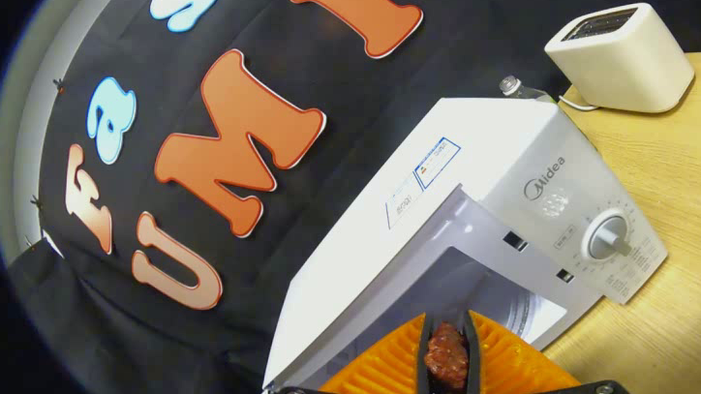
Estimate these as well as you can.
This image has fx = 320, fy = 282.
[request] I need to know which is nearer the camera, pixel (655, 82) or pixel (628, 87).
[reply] pixel (655, 82)
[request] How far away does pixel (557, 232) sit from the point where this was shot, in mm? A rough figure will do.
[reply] 179 millimeters
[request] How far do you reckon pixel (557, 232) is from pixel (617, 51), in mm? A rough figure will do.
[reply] 315 millimeters
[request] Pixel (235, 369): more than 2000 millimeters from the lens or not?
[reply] no
